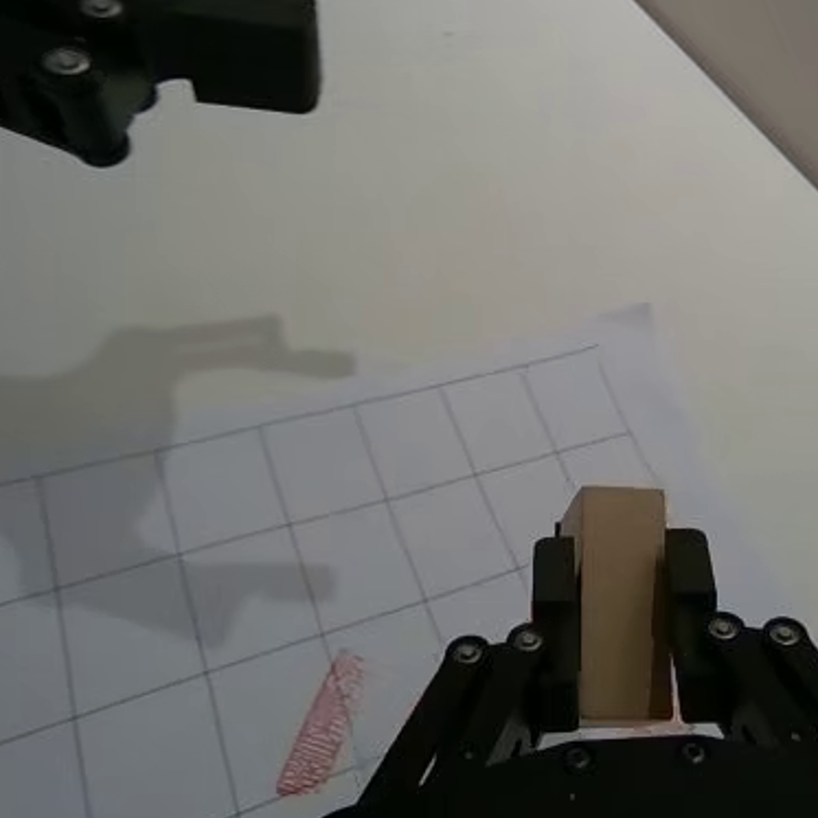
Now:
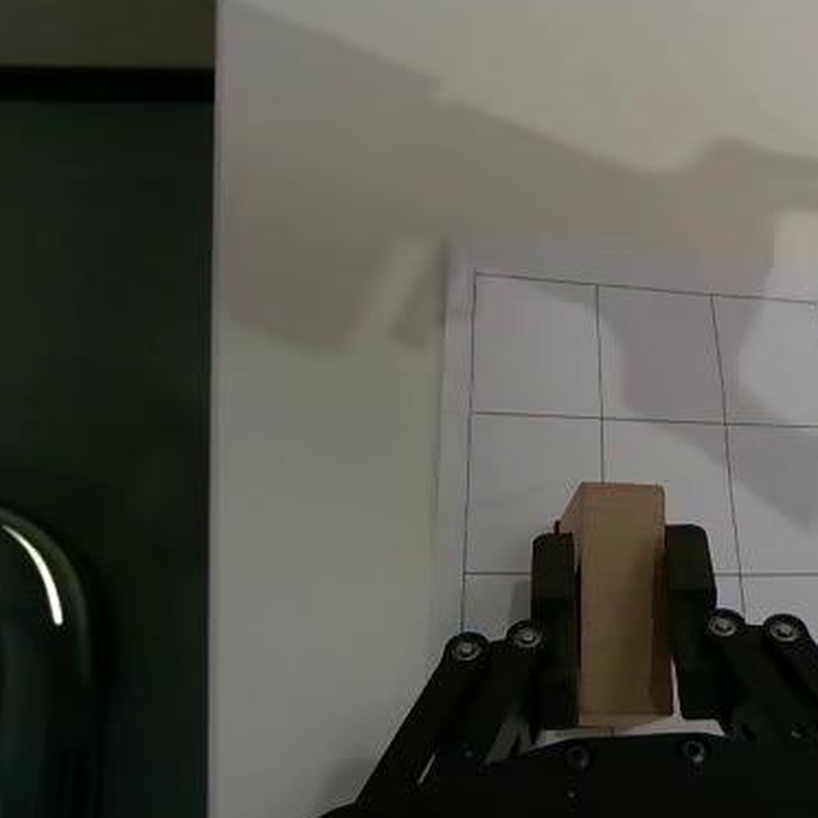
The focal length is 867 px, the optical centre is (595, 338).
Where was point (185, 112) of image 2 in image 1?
out of view
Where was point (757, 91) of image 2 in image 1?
[146, 280]
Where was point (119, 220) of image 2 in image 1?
out of view
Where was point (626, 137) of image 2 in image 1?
[14, 352]
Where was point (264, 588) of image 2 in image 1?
out of view
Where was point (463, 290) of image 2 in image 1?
out of view
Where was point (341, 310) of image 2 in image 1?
out of view
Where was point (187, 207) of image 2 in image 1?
out of view
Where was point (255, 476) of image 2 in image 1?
out of view
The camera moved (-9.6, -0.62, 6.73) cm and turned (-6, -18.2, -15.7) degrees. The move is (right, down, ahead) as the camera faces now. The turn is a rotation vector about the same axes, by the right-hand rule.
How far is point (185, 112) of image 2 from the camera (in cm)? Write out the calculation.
Match in image 1: out of view, so can't triangulate
Estimated depth ≈ 102.4 cm
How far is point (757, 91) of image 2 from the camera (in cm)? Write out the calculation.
Match in image 1: (146, 280)
Lens distortion: small
Without the rotation = (146, 280) rotated by (6, 18.2, 15.7) degrees = (488, 124)
Shift in x = 488 - 757 = -269 px
Pixels from centre = 488 - 595 = -107 px
Depth = (focal length × move right - pixels from centre × move ahead) / shift = (867 × (-9.6) - (-107) × 6.73) / (-269) = (-8323.2 - (-720.11)) / (-269) = -7603.09 / (-269) = 28.3 cm
